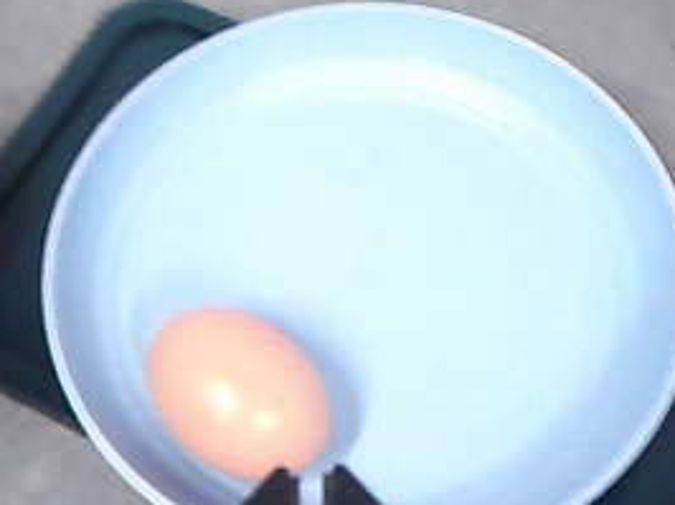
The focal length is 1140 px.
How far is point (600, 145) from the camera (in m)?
0.38
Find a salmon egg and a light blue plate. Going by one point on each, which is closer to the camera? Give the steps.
Salmon egg: at (237, 386), depth: about 32.0 cm
Light blue plate: at (389, 178), depth: about 39.1 cm
Compare the depths: 32.0 < 39.1
Closer: salmon egg
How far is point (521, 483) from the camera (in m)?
0.33
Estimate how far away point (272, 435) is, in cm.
32.0
